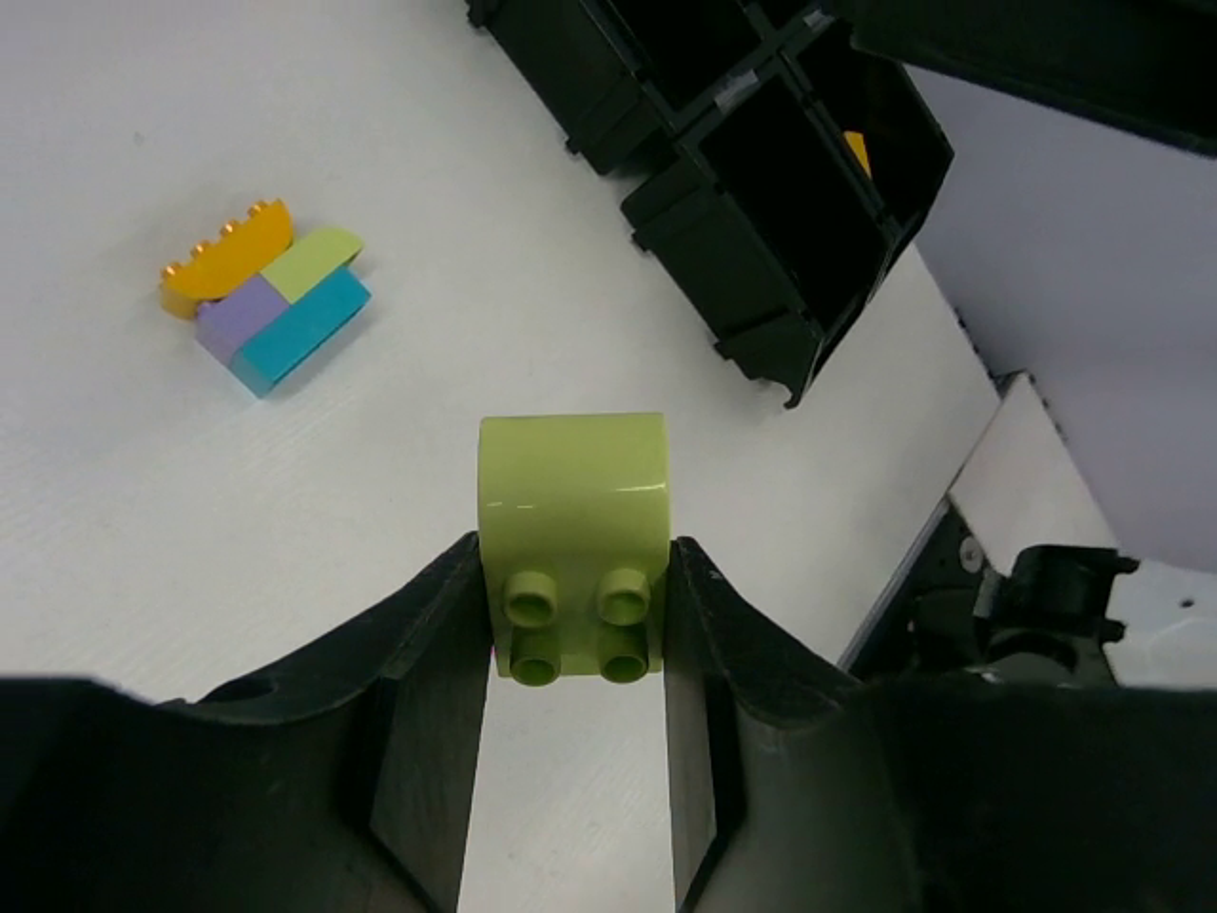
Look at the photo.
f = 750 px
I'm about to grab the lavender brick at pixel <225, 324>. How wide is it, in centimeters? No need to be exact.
About 2 centimeters.
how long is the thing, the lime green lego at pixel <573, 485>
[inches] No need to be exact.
About 2 inches, I think.
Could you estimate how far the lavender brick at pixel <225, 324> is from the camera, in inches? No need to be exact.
Estimated at 12 inches.
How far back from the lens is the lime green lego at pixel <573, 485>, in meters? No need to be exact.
Roughly 0.12 meters.
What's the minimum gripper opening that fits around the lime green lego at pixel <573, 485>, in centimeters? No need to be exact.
Just about 3 centimeters.
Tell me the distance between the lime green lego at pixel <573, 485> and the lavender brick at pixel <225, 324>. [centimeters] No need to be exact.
Best guess: 25 centimeters.
